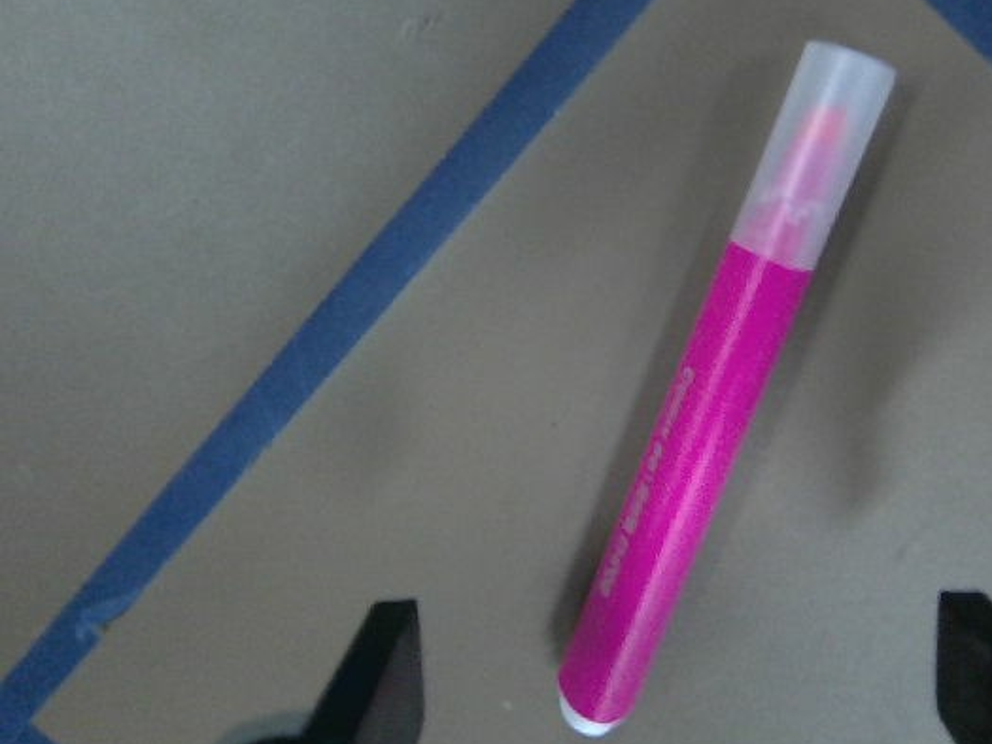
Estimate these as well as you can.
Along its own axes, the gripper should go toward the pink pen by 1 cm right and 3 cm up.
